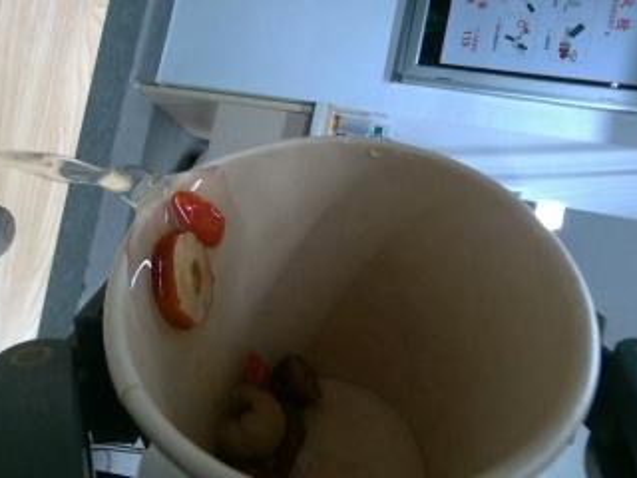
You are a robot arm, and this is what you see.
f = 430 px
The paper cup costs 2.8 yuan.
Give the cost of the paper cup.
The paper cup costs 2.8 yuan.
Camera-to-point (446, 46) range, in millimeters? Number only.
1400
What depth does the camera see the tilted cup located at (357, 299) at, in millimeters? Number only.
141
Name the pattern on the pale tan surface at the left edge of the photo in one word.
Woodgrain
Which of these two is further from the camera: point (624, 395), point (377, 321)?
point (377, 321)
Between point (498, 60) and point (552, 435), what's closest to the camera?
point (552, 435)
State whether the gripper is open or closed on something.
The gripper is closed around a paper cup.
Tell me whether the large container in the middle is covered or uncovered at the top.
It is uncovered, with its inside in plain view.
